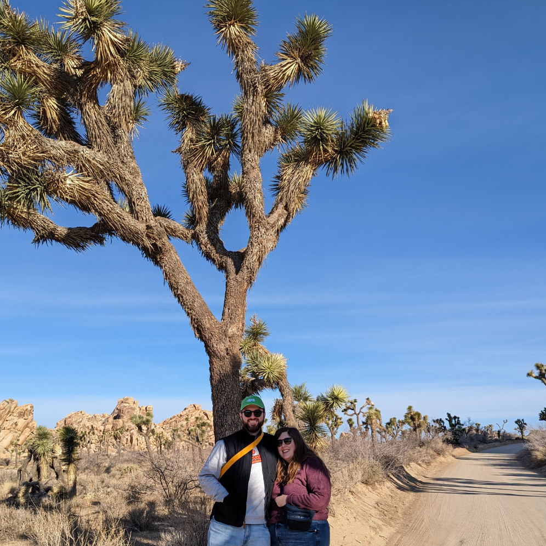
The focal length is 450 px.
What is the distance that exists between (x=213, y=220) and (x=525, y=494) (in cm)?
1034

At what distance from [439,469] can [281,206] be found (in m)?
17.9

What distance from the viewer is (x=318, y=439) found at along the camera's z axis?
1080cm

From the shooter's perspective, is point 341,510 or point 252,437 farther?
point 341,510

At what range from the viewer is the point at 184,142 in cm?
809

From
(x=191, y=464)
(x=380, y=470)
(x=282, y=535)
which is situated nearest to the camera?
(x=282, y=535)

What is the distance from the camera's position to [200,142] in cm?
803

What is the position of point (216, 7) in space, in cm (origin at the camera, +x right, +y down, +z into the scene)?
(-95, -449, 751)

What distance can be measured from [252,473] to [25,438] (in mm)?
55935

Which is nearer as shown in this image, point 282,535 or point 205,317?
point 282,535

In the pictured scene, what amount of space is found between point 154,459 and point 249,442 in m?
11.6

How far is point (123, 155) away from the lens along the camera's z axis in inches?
283

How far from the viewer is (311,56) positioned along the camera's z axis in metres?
8.07

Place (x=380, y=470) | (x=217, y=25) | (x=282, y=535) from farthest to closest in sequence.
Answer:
(x=380, y=470), (x=217, y=25), (x=282, y=535)

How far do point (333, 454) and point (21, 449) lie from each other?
108 ft

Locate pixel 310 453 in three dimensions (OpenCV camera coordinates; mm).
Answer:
(302, 1452, 3638)

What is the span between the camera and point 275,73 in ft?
25.7

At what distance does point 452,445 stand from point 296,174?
38.1 meters

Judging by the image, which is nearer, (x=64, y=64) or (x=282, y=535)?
(x=282, y=535)

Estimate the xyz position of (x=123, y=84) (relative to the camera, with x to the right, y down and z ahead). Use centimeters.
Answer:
(-245, -308, 726)

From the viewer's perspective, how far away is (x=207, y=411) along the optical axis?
176 ft

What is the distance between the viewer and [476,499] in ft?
36.1

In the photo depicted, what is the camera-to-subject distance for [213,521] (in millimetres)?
3352
